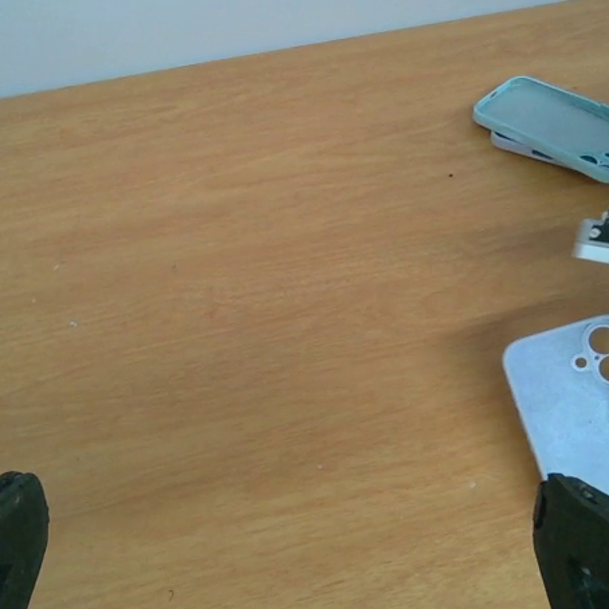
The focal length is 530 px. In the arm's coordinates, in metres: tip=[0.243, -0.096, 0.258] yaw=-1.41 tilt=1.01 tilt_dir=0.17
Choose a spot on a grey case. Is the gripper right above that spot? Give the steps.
Grey case: at (566, 403)
Where the gripper would land: (293, 599)
Gap right in the picture ≈ 0.165 m
Gap up in the picture ≈ 0.106 m
Picture right, in the arm's axes = (cos(yaw), sin(yaw)) = (cos(-1.41), sin(-1.41)) = (0.160, -0.987)
Picture up, in the arm's axes = (-sin(yaw), cos(yaw)) = (0.987, 0.160)
Move = gap right × picture right + gap up × picture up = 0.165 × (0.160, -0.987) + 0.106 × (0.987, 0.160) = (0.131, -0.146) m
Target = tip + move = (0.243, -0.096) + (0.131, -0.146) = (0.374, -0.242) m
Length of the move = √(0.131² + (-0.146)²) = 0.196 m
Lined up (within 0.02 m)? 0.196 ≥ 0.02, so no
